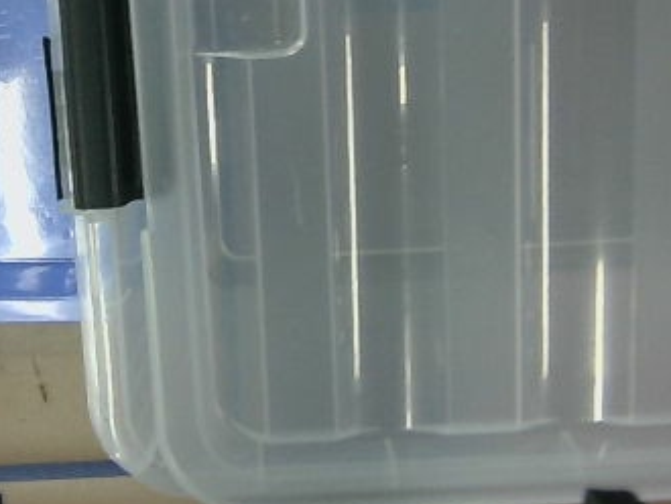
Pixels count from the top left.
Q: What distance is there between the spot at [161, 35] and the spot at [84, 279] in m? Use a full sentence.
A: From the spot at [161, 35] to the spot at [84, 279] it is 0.08 m.
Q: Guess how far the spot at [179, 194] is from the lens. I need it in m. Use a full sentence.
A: The camera is separated from the spot at [179, 194] by 0.30 m.
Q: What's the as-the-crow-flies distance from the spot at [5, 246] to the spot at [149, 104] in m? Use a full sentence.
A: The segment joining the spot at [5, 246] and the spot at [149, 104] has a length of 0.21 m.
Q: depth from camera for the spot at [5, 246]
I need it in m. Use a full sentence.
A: Measured from the camera, the spot at [5, 246] is 0.47 m away.
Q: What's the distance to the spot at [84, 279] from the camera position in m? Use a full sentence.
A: From the viewpoint of this photo, the spot at [84, 279] is 0.31 m away.
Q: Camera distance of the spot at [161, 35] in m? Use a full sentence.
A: The distance from the camera to the spot at [161, 35] is 0.29 m.
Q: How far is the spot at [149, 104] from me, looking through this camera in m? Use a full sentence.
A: Relative to the camera, the spot at [149, 104] sits at a depth of 0.29 m.
